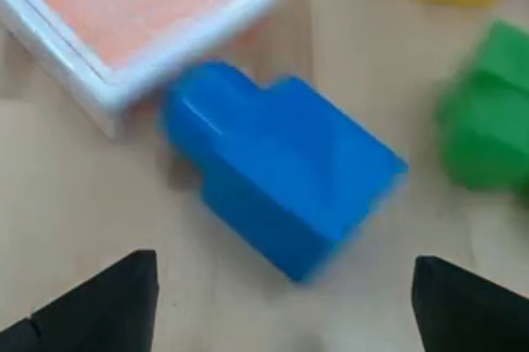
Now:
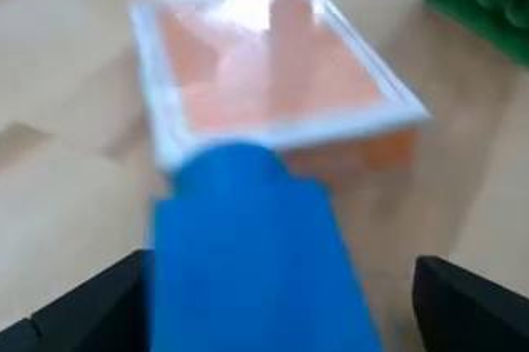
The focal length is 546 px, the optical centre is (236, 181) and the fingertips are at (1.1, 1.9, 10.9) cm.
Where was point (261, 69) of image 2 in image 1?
out of view
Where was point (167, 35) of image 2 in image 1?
out of view
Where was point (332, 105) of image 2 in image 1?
[205, 6]
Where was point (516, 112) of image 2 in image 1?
out of view
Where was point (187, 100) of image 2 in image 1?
[85, 36]
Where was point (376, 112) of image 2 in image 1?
[240, 4]
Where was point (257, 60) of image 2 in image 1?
out of view
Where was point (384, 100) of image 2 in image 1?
out of view
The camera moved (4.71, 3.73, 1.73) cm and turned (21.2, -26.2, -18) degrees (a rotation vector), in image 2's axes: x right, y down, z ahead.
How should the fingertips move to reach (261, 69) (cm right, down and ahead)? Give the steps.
Match in image 1: out of view, so can't triangulate
Estimated depth ~ 15.1 cm
Right of the camera = (x - centre x) * depth / focal length = (261 - 236) * 15.1 / 546 = 0.7 cm
Down from the camera = (y - centre y) * depth / focal length = (69 - 181) * 15.1 / 546 = -3.1 cm
Offset = (right, down, depth) - fingertips = (0.7, -3.1, 15.1) - (1.1, 1.9, 10.9) = (-0.4, -5.0, 4.2) cm
If I closed now, would that point be between the fingertips? no
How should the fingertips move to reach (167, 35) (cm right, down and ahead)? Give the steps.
Match in image 1: out of view, so can't triangulate
Estimated depth ~ 17.1 cm
Right of the camera = (x - centre x) * depth / focal length = (167 - 236) * 17.1 / 546 = -2.2 cm
Down from the camera = (y - centre y) * depth / focal length = (35 - 181) * 17.1 / 546 = -4.6 cm
Offset = (right, down, depth) - fingertips = (-2.2, -4.6, 17.1) - (1.1, 1.9, 10.9) = (-3.3, -6.5, 6.2) cm
If I closed now, would that point be between the fingertips? no
